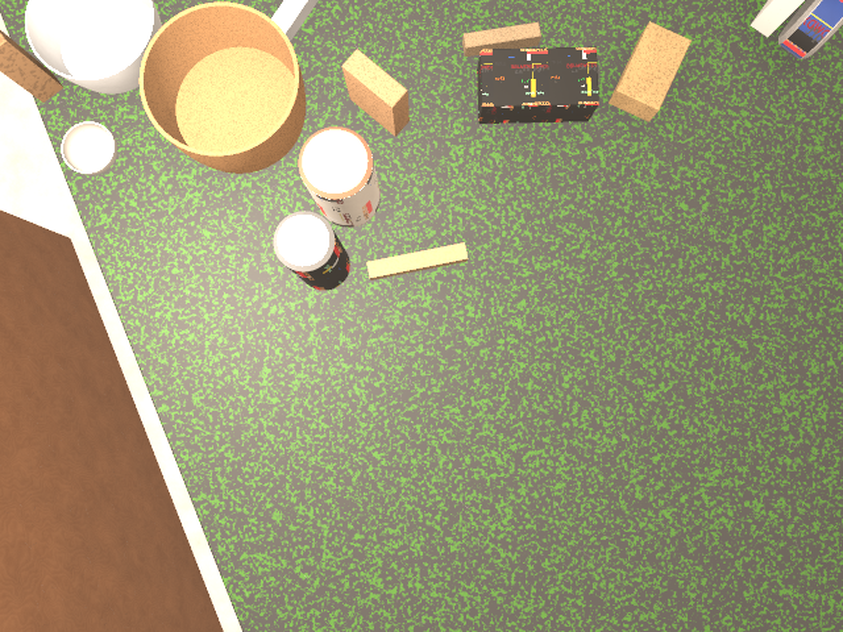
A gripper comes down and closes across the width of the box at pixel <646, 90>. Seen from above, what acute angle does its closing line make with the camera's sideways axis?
28°.
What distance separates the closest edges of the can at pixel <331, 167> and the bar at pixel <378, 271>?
4.1 cm.
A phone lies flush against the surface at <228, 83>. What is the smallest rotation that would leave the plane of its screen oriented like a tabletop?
0°.
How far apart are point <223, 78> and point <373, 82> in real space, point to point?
18.4 cm.
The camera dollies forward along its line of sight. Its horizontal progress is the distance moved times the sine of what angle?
5°.
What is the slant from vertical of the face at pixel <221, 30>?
5°.
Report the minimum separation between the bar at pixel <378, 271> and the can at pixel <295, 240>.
1.8 cm.
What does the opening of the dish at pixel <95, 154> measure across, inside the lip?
5.1 cm.
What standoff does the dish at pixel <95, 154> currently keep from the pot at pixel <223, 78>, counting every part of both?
5.9 cm.
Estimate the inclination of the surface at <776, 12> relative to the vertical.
0°.
